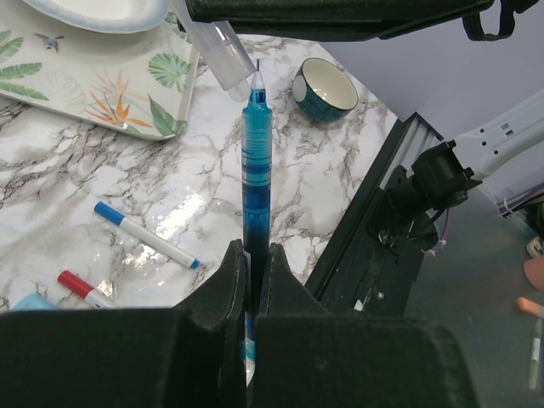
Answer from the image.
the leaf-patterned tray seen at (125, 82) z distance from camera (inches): 17
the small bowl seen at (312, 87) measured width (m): 0.11
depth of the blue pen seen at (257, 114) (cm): 10
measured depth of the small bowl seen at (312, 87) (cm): 58
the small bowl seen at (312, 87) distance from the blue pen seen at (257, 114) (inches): 20
